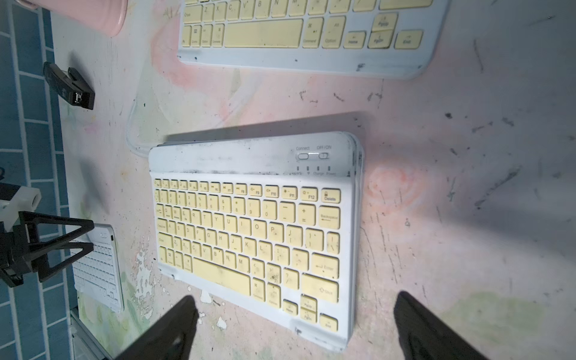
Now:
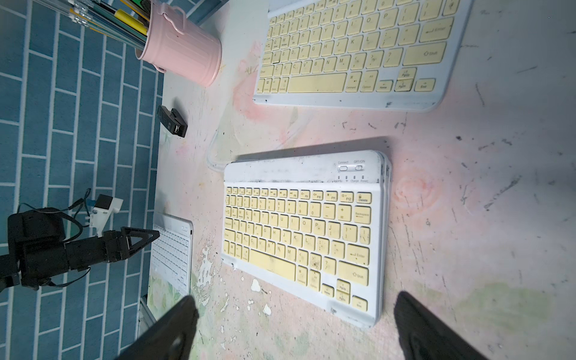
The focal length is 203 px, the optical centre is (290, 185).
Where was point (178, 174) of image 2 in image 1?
[92, 160]
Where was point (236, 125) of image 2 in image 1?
[160, 93]
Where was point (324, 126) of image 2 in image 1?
[277, 97]
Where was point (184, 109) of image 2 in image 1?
[86, 69]
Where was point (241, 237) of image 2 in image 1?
[180, 243]
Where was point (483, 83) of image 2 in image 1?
[484, 39]
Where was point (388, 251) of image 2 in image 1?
[360, 256]
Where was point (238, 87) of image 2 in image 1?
[156, 38]
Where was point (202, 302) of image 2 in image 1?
[144, 315]
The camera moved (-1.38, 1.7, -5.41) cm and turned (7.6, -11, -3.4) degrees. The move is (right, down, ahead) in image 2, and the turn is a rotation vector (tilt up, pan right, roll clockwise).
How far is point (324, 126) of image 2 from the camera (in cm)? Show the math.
In image 1: (277, 97)
Lens distortion: small
Without the rotation = (277, 97) rotated by (-7.6, 11, 3.4) degrees = (320, 127)
Shift in x = 320 - 324 = -4 px, too small to triangulate
Depth by eye ≈ 23.8 cm
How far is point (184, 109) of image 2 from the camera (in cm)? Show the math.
In image 1: (86, 69)
Lens distortion: small, but non-square pixels can throw off triangulation
Depth by eye ≈ 50.2 cm
